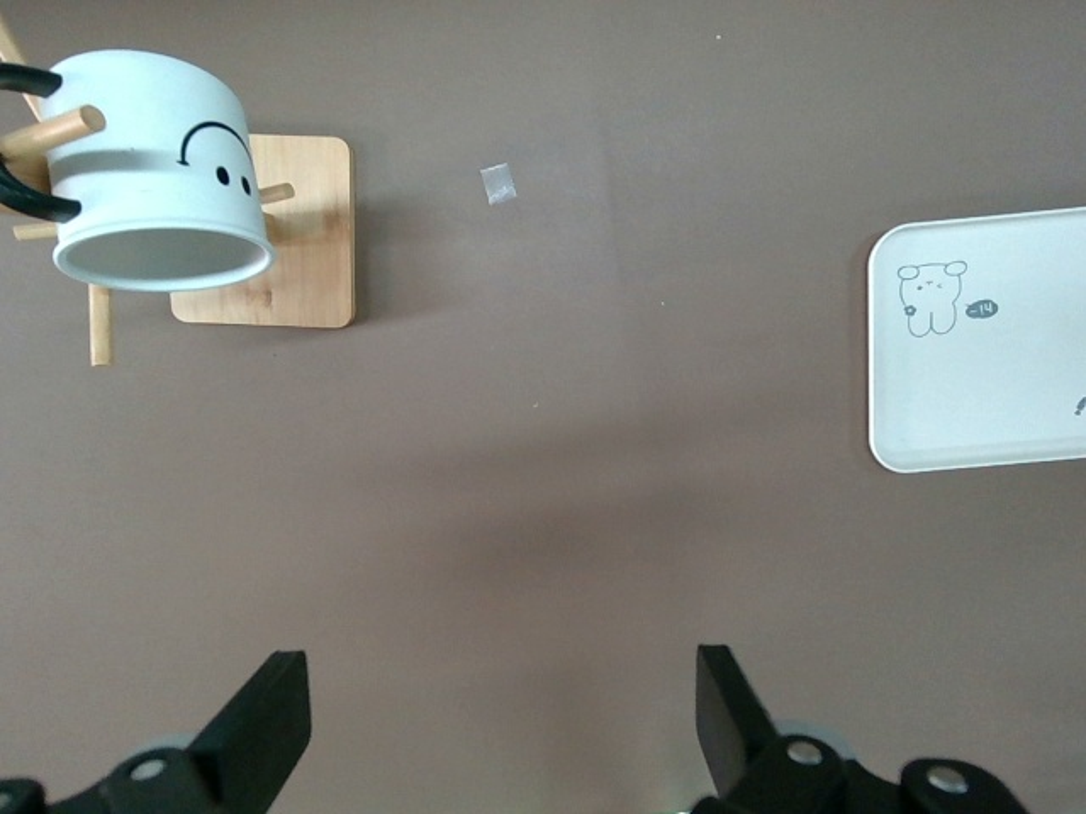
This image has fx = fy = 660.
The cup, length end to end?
12.0 cm

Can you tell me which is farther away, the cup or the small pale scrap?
the small pale scrap

